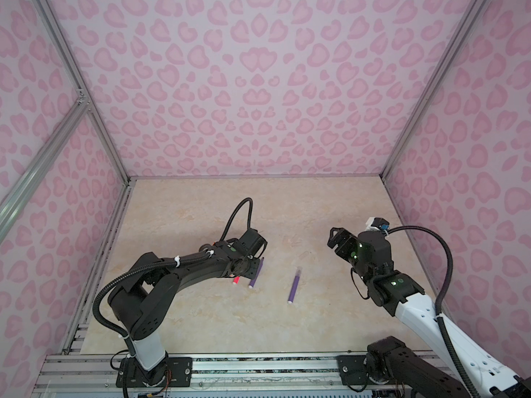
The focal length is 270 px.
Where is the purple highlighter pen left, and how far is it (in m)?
(290, 299), 0.874 m
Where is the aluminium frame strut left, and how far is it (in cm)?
(81, 103), 91.5 cm
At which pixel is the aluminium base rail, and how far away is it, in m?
(93, 373), 0.764 m
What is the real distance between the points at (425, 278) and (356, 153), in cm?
54.5
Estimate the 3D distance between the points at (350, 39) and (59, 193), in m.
1.024
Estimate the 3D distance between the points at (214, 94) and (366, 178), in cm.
76.9
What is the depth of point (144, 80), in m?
0.930
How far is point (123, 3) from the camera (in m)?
0.767
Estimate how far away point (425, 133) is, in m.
1.010
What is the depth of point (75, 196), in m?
0.926
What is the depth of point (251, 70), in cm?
91.6
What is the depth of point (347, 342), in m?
0.805
